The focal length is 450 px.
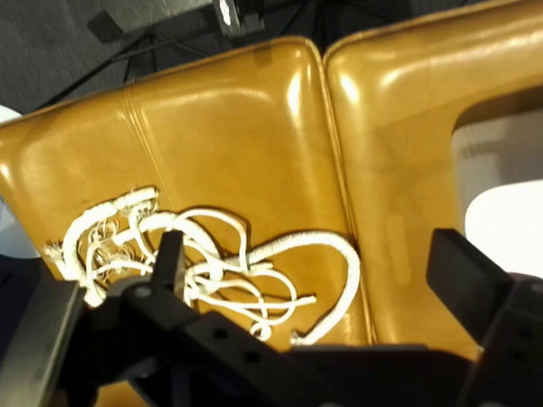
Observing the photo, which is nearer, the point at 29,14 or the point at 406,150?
the point at 406,150

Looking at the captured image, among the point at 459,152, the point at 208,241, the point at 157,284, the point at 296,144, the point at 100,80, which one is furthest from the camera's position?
the point at 100,80

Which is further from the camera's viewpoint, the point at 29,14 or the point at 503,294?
the point at 29,14

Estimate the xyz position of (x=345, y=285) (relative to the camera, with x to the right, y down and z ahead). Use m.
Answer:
(0.091, 0.102, 0.571)

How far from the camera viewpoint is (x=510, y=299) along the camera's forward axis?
0.118 m

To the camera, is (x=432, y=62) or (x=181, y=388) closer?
(x=181, y=388)

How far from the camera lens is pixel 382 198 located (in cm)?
51.1

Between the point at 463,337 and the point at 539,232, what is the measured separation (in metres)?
0.184

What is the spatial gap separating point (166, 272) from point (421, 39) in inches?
15.96

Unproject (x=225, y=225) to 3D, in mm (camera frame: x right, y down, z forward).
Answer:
(-59, 29, 573)

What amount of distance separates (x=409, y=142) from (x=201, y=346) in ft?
1.421

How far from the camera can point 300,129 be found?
0.488 metres

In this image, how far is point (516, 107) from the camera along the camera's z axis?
1.514 feet

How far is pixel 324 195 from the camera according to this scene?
0.523m

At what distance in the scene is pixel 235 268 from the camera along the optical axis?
590 millimetres

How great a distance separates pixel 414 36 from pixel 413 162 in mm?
125

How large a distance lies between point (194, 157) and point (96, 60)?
0.905 metres

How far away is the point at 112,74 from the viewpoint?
1.155 meters

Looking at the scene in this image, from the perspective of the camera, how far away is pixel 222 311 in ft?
2.070

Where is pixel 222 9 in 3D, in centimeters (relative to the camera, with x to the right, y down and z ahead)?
(-4.0, -15.9, 36.7)

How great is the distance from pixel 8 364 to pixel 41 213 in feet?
1.853

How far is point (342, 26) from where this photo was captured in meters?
1.135

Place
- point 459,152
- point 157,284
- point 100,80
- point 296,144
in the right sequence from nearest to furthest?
point 157,284 → point 459,152 → point 296,144 → point 100,80
